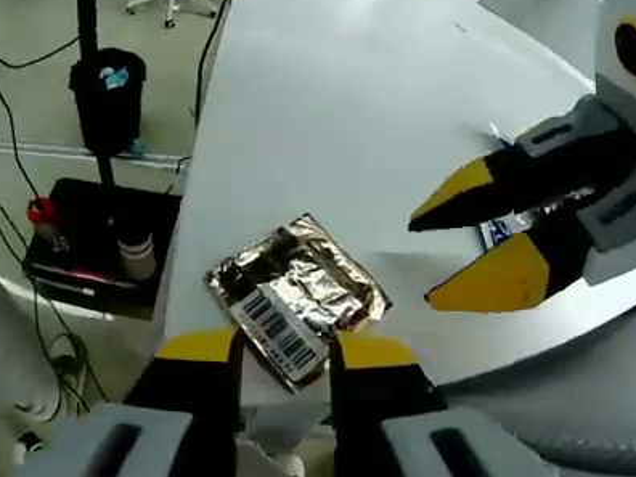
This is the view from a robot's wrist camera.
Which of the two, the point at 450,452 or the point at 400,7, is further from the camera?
point at 400,7
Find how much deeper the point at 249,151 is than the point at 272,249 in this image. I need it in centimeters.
3.7
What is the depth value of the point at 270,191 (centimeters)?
17.6
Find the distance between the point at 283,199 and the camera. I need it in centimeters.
17.6
